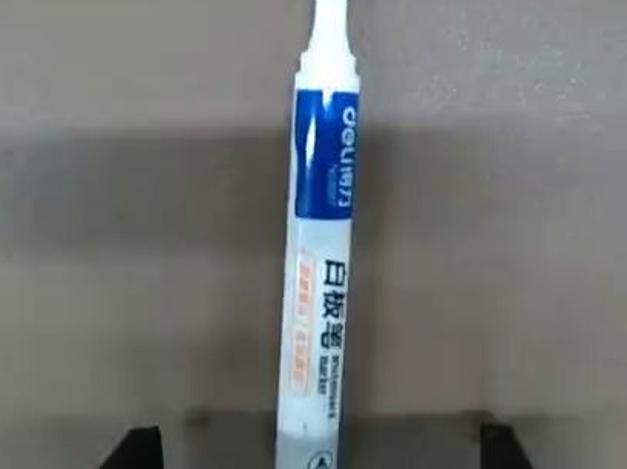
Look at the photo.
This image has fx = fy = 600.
For the jaws to reach the marker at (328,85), they need to travel 0 centimeters to the right, 9 centimeters up and 2 centimeters back.
